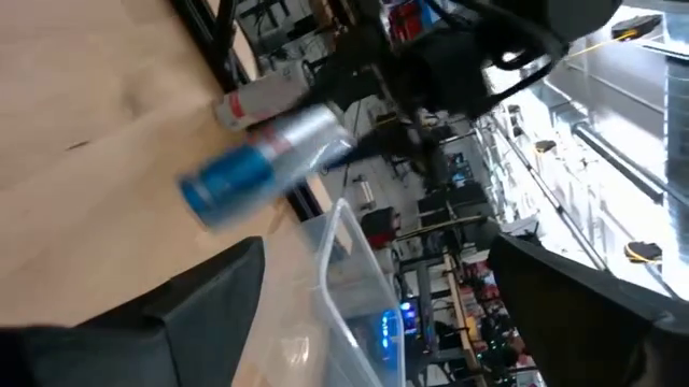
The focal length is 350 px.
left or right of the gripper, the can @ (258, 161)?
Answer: Left
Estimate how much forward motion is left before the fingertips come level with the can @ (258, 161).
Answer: 6.0 inches
